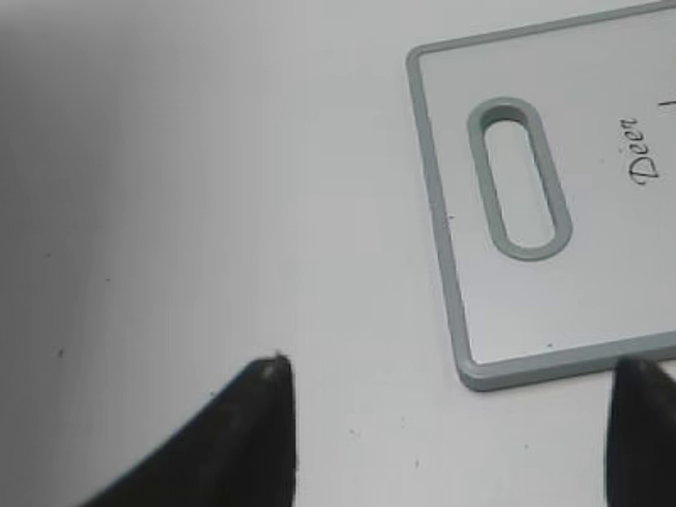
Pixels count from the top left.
> Someone sees this photo directly on a screen. Which half, left or right, should they look at to find the grey handle? Return JSON.
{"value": "right"}
> If the hand sits mid-frame, which side of it, right or left, has more room to spare because of the grey handle? Return JSON.
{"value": "left"}
